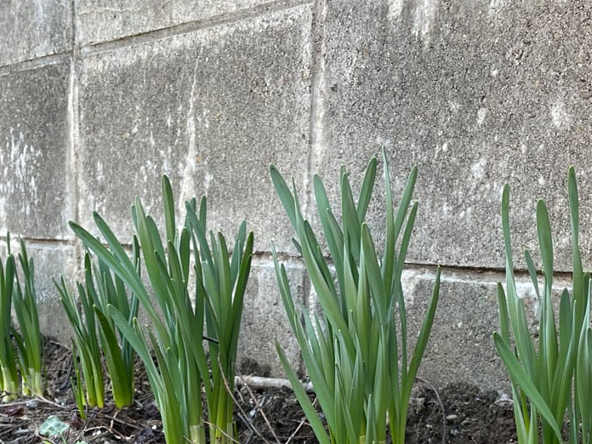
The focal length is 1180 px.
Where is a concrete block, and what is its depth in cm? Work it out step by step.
Location: (198, 122)
Opposite edges: (78, 160), (307, 87)
Size in the image = sqrt((307 - 78)^2 + (160 - 87)^2) = 240 px
True size ≈ 21.1 cm
Distance from the camera = focal length * true size / size in the image = 1180 * 21.1 / 240 = 103.7 cm
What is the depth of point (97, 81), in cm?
116.4
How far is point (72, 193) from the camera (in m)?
1.227
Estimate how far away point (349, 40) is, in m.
0.900
